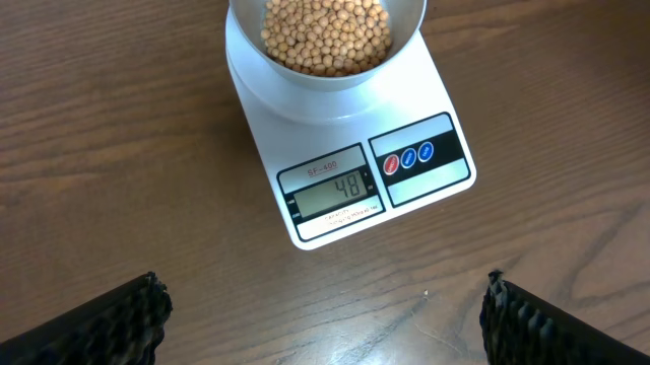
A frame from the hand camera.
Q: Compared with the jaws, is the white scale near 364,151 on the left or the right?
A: right
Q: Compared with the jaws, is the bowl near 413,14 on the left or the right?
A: right
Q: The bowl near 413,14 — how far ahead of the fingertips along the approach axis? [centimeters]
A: 15.9 cm
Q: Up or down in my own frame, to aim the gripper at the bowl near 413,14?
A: up
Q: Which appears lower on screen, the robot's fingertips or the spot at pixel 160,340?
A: the spot at pixel 160,340
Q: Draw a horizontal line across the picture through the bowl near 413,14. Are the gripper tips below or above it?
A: below
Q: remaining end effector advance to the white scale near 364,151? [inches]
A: 6.6 in
